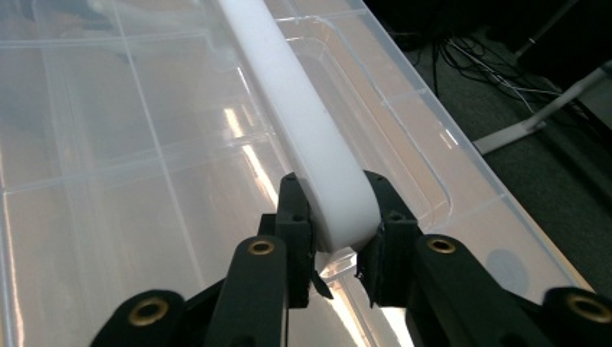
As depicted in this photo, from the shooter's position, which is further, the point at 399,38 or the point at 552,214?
the point at 399,38

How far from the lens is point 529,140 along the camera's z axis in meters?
1.45

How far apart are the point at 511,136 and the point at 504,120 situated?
0.402 feet

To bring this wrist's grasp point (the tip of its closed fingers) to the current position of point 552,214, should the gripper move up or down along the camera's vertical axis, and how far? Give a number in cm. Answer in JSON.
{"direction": "down", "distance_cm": 16.2}

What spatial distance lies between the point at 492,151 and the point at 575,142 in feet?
1.73

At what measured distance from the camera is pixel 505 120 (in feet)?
4.88

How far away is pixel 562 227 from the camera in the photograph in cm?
125.3

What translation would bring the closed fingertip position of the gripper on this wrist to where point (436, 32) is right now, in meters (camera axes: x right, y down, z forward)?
(0.636, -0.698, 1.419)

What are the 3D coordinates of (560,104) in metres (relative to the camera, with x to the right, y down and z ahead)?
(1.068, -0.287, 1.301)

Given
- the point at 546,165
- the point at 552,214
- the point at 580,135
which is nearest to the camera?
the point at 552,214

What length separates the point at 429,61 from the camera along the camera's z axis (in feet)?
5.16

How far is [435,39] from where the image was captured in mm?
1580

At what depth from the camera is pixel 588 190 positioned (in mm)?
1381

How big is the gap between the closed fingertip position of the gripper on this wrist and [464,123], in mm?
1505

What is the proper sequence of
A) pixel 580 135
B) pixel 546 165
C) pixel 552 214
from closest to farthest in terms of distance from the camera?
pixel 552 214, pixel 546 165, pixel 580 135

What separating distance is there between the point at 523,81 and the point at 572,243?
89.1cm

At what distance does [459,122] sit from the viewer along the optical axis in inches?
55.74

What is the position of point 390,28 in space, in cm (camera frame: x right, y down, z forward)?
(43.2, -73.7, 158.7)

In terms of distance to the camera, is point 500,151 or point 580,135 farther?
point 580,135

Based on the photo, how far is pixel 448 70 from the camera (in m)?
1.57

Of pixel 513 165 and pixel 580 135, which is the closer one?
pixel 513 165

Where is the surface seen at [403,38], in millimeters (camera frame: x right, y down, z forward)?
(481, -662, 1532)

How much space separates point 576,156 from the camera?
4.830 feet

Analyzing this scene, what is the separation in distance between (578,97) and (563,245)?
594mm

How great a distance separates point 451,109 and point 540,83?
2.180ft

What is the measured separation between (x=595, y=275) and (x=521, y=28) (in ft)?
4.21
